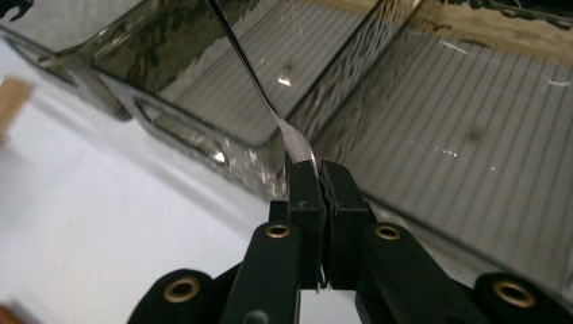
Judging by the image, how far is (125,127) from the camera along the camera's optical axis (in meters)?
0.27

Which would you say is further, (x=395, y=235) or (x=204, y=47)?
(x=204, y=47)

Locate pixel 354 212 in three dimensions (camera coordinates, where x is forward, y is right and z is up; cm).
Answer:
(7.4, 1.7, -1.3)

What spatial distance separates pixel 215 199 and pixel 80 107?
0.19m

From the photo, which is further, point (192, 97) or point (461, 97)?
point (192, 97)

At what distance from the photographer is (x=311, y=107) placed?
17.9 centimetres

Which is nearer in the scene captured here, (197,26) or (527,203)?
(527,203)

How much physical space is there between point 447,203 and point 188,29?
26.6 cm

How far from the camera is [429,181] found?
209 millimetres

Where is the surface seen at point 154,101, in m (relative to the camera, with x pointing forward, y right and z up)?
(0.184, -0.083, 0.038)

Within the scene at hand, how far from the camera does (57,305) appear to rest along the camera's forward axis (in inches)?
7.66

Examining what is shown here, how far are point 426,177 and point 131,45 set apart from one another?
0.25 m

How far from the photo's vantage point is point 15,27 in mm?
295

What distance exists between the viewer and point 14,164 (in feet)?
0.87

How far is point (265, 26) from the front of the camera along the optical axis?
0.33m

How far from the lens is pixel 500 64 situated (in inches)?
10.40

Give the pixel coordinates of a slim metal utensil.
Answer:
(253,74)

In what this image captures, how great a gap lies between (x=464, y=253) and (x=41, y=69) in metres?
0.38
